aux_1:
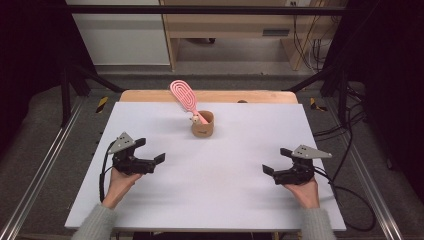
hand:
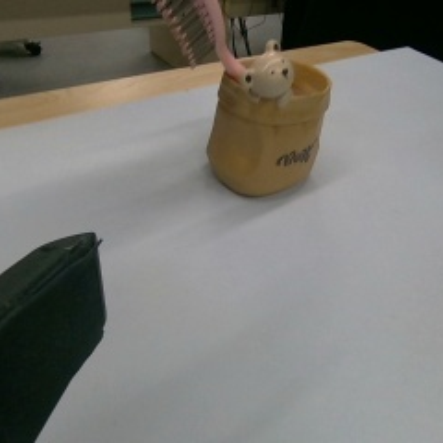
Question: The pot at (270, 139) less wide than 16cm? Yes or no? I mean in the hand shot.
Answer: Yes

